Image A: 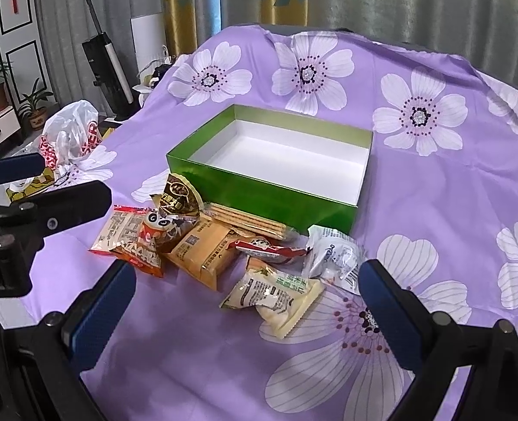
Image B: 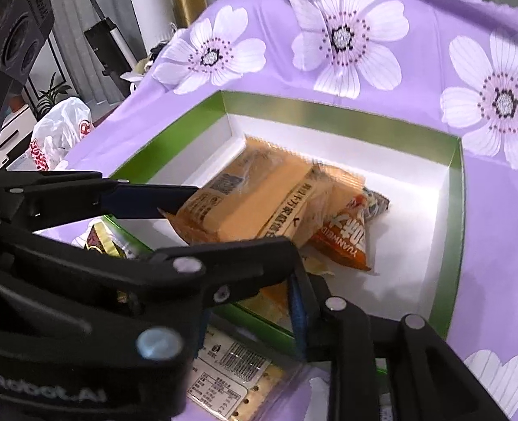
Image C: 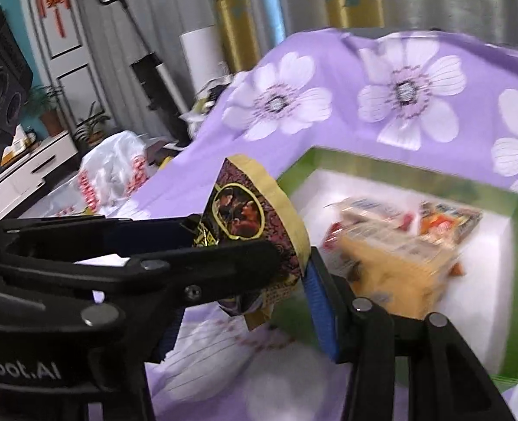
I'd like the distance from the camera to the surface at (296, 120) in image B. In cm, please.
26.2 centimeters
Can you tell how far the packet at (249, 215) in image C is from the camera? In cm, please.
10.6 centimeters
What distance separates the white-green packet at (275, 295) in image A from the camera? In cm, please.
24.1 centimeters
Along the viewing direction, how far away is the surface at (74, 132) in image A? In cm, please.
70.4 centimeters
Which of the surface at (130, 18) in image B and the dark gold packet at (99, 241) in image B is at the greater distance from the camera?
the surface at (130, 18) in image B
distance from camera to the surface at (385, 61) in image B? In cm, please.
34.4 centimeters
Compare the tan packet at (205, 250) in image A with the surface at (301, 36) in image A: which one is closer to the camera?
the tan packet at (205, 250) in image A
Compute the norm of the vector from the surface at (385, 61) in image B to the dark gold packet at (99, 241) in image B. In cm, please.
45.4 centimeters
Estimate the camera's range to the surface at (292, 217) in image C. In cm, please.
10.4 centimeters
